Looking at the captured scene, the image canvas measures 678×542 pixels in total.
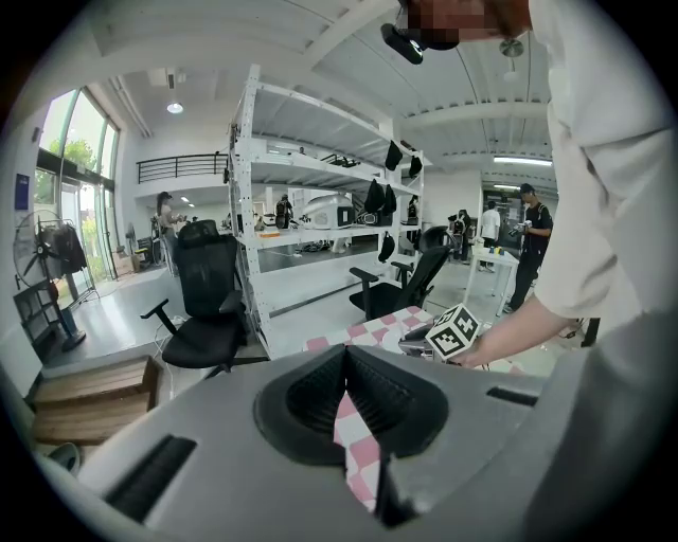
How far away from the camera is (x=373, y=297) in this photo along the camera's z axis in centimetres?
134.6

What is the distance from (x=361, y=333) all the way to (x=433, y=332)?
41.1cm

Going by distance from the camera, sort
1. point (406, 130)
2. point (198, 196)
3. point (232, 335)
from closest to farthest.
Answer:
point (232, 335), point (406, 130), point (198, 196)

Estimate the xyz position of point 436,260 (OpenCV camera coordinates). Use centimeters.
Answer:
(61.6, -4.6, 94.0)

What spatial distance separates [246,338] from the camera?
1368 millimetres

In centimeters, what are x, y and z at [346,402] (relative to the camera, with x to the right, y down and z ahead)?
(1.6, 37.6, 36.9)

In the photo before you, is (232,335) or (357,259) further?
(357,259)

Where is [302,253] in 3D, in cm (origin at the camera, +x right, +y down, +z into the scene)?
(-90.4, -34.2, 367.9)

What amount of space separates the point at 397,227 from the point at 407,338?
1350mm

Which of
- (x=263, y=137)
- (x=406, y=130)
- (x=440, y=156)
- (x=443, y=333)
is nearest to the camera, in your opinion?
(x=443, y=333)

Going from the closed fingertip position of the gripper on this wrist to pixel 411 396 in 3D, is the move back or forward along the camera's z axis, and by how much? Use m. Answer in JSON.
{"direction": "back", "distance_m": 0.053}

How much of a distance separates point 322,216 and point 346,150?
3.300ft

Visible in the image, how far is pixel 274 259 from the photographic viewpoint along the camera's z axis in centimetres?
330.3

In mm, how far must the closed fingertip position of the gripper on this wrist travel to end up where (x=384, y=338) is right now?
568

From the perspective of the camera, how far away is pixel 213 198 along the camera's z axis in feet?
15.132

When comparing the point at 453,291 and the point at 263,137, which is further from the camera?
the point at 453,291

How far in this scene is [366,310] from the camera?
115.0cm

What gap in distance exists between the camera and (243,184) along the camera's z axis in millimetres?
613

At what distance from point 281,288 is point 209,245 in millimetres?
609

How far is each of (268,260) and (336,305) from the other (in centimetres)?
224.0

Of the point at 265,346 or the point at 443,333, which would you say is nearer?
the point at 443,333

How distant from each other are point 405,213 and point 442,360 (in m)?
4.400

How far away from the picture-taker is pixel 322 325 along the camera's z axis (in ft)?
4.591

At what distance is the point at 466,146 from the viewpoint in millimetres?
2366

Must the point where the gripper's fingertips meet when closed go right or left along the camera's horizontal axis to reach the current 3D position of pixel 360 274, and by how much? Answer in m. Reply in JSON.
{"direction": "right", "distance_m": 0.129}

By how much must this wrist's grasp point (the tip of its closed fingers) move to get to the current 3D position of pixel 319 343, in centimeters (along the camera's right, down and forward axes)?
(-9.3, 24.3, 48.0)

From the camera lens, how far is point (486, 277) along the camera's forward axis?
8.683 ft
